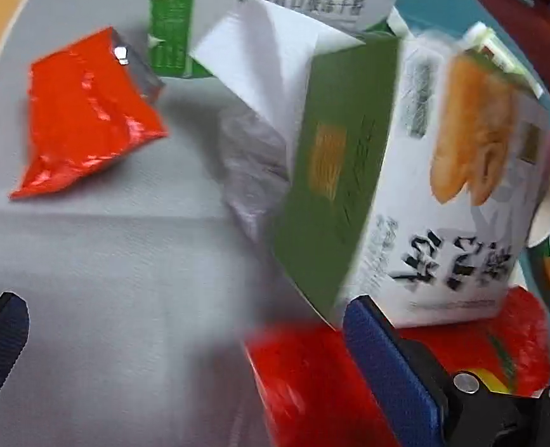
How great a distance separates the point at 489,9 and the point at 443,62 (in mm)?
829

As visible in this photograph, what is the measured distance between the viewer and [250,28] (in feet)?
0.517

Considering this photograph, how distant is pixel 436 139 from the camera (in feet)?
0.373

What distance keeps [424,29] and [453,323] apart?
33.3 centimetres

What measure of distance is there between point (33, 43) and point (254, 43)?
16.8cm

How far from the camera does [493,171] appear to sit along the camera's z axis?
125 millimetres

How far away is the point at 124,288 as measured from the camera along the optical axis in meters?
0.158

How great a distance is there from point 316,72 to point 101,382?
0.494 ft

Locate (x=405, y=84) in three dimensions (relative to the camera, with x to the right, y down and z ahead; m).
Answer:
(0.040, -0.039, 0.105)

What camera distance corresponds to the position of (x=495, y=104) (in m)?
0.115

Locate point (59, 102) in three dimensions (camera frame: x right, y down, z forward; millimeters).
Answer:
(-94, -54, 148)

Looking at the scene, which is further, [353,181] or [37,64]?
[37,64]

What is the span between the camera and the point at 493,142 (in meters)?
0.120

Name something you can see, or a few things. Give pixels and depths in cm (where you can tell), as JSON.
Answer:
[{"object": "crumpled orange wrapper", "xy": [83, 115], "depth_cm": 14.7}, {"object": "red snack bag", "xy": [327, 421]}, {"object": "tilted pancake box", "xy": [415, 186], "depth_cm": 11.7}, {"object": "worktop", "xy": [80, 261], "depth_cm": 15.7}]

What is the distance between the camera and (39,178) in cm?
15.2

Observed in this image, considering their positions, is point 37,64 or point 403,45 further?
point 37,64

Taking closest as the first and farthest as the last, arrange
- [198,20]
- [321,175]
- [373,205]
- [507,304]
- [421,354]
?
[421,354] → [373,205] → [321,175] → [507,304] → [198,20]

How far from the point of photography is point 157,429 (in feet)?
0.448
